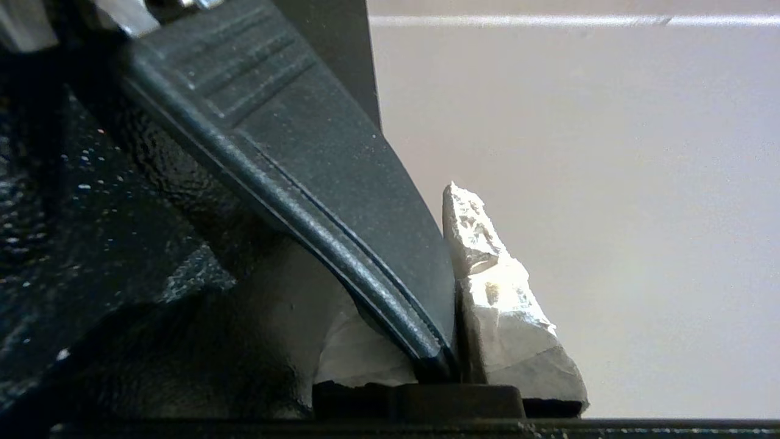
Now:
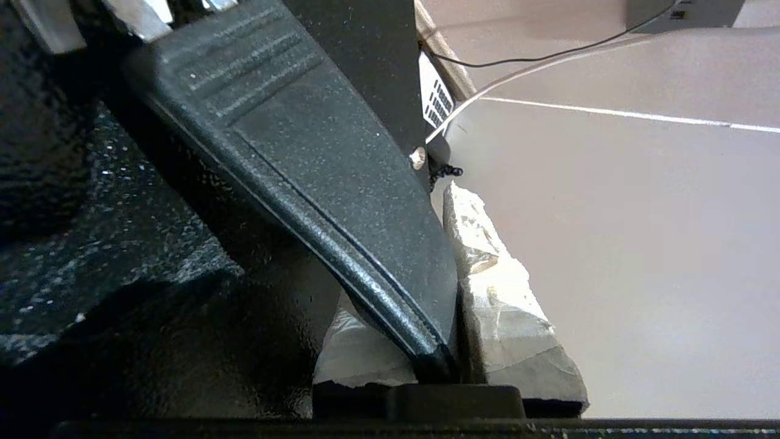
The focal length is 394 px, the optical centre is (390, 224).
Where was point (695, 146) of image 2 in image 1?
[606, 60]
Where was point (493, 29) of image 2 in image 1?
out of view
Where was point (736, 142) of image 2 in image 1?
[656, 49]
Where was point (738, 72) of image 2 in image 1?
out of view
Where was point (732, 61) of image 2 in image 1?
out of view
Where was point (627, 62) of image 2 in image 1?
out of view
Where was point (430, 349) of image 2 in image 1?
moved
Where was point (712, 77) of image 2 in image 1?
out of view
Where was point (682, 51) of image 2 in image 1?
out of view
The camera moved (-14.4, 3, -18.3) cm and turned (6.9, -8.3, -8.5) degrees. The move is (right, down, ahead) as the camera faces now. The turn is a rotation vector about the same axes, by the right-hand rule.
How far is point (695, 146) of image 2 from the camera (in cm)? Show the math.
Match in image 1: (606, 60)
Lens distortion: small
Corrected for the turn = (606, 60) rotated by (-6.9, 8.3, 8.5) degrees = (697, 139)
Disparity in y = 139 - 146 = -7 px, too small to triangulate
Depth ≈ 58.4 cm
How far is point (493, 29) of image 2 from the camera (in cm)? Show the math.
Match in image 1: out of view, so can't triangulate
Depth ≈ 50.6 cm
